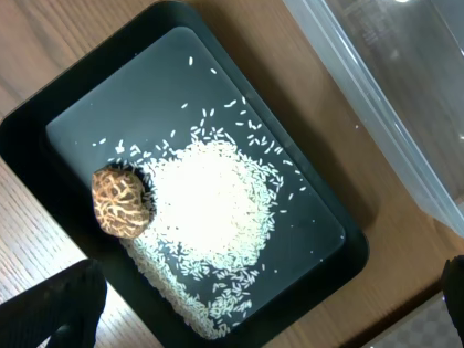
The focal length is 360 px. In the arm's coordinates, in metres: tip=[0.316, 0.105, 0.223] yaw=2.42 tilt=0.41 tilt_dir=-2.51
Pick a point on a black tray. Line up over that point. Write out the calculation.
Black tray: at (53, 132)
Where the gripper would land: (250, 173)
Offset right in the image ≈ -0.172 m
Offset up in the image ≈ 0.035 m
Image right, in the arm's axes = (cos(yaw), sin(yaw)) = (cos(2.42), sin(2.42)) = (-0.751, 0.661)
Image up, in the arm's axes = (-sin(yaw), cos(yaw)) = (-0.661, -0.751)
Move = offset right × image right + offset up × image up = -0.172 × (-0.751, 0.661) + 0.035 × (-0.661, -0.751) = (0.106, -0.140) m
Target = tip + move = (0.316, 0.105) + (0.106, -0.140) = (0.422, -0.035) m
Distance to move = √(0.106² + (-0.140)²) = 0.176 m
Lined up before the move (within 0.02 m)? 0.176 ≥ 0.02, so no
